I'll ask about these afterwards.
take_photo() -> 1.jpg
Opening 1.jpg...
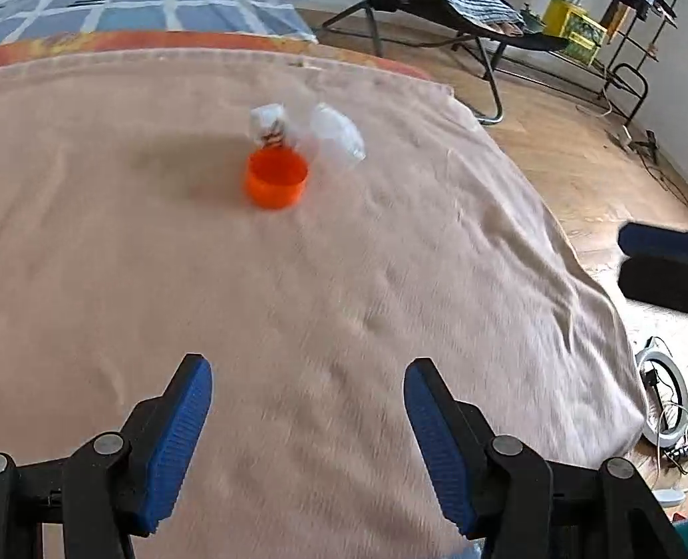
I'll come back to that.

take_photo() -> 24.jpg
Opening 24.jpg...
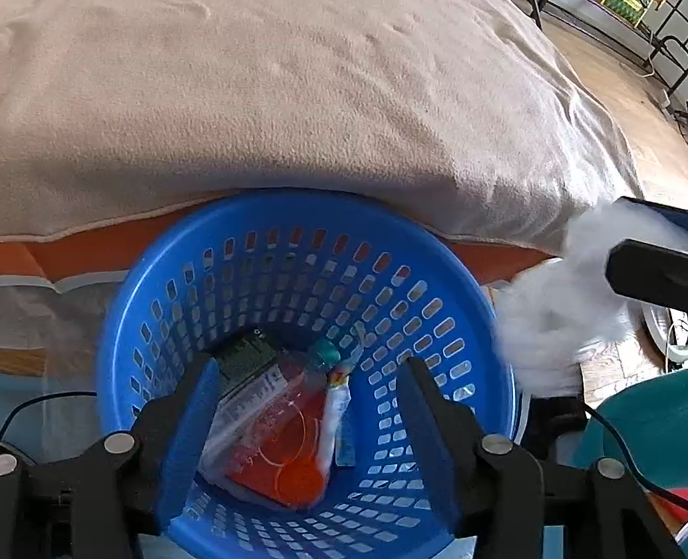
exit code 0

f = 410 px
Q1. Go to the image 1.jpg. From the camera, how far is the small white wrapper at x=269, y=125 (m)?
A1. Approx. 0.289m.

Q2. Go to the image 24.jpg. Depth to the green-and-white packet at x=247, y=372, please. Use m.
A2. Approx. 0.388m.

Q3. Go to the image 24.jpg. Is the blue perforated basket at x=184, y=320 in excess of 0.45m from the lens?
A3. No.

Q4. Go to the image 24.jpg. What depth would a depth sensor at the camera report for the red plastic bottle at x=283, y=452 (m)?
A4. Approx. 0.382m.

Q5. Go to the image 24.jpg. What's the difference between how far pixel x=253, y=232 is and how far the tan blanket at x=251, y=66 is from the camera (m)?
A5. Approx. 0.051m.

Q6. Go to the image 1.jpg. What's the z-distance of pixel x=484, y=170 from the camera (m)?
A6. Approx. 0.446m.

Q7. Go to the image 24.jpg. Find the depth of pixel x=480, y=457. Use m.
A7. Approx. 0.078m.

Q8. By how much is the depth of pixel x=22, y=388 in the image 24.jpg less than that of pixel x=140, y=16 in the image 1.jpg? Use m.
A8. 0.183m.

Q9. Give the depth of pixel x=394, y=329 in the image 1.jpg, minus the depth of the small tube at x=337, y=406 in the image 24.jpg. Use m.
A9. -0.118m.

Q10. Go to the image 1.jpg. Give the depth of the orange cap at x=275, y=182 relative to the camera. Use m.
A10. Approx. 0.301m.

